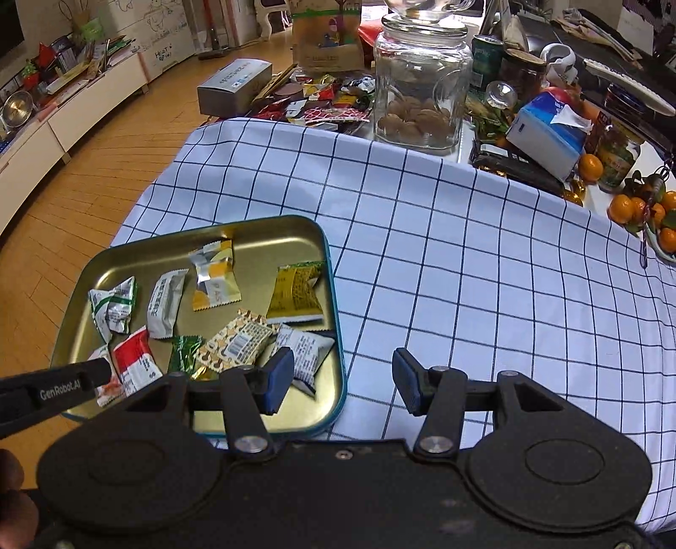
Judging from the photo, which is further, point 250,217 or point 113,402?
point 250,217

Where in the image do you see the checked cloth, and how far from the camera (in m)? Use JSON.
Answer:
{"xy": [465, 254], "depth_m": 0.316}

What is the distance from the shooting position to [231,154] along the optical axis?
13.84 inches

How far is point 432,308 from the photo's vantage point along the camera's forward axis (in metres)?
0.286

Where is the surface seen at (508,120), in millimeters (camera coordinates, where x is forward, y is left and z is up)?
(386, -245, 238)

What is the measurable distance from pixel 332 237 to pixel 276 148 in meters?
0.135

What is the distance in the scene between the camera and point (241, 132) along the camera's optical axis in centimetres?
35.7

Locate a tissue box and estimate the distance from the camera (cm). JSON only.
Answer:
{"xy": [549, 135], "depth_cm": 31.4}

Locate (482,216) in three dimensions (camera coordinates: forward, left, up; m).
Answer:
(0.330, -0.155, 0.070)

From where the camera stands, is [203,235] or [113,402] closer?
[113,402]

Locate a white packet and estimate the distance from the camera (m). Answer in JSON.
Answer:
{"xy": [306, 353], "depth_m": 0.241}

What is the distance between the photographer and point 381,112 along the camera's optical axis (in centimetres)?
38.9

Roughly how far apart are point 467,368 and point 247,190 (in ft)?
0.988

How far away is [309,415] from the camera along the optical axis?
0.235 meters

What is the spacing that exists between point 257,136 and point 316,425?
332 mm

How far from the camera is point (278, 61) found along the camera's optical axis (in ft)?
4.850

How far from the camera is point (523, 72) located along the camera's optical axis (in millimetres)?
387

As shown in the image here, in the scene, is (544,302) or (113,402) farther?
(544,302)

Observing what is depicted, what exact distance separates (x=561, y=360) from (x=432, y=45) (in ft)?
1.207

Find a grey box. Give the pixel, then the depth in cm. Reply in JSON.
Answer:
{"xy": [235, 85], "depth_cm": 40.4}

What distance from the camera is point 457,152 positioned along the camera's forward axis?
15.76 inches
